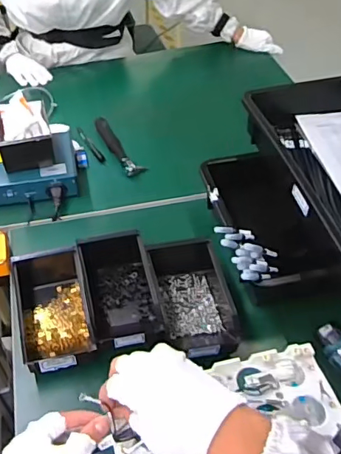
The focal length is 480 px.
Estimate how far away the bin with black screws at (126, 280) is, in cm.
74.7
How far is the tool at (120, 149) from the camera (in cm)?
103.6
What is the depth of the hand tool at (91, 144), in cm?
106.3
